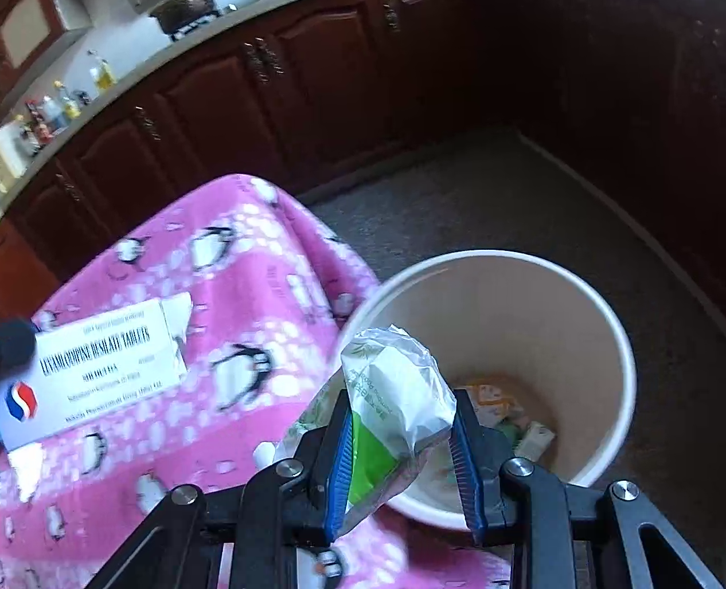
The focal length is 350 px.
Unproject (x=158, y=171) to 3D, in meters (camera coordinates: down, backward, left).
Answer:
(-0.436, -1.044, 0.726)

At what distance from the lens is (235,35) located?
0.82 meters

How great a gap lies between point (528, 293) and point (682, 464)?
0.59m

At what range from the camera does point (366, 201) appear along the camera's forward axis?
4.196 feet

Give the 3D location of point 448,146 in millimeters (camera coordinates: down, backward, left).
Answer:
(-596, -1302, -331)

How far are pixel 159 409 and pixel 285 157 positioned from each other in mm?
1100

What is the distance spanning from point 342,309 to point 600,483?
0.59m

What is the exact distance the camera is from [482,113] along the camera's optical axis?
1225 mm

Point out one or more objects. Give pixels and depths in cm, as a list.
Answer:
- bin (617, 341): 24.6 cm
- pink penguin cloth (256, 307): 26.8 cm

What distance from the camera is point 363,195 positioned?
1306mm

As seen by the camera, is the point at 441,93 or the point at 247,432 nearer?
the point at 247,432

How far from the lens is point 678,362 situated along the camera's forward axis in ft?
1.85

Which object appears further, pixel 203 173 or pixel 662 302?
pixel 203 173

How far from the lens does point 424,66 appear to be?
40.96 inches

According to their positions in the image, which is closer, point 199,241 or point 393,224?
point 199,241

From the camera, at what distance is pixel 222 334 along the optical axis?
26.3cm

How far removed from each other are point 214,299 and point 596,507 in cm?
29.7

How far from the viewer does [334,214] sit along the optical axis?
1.28 meters
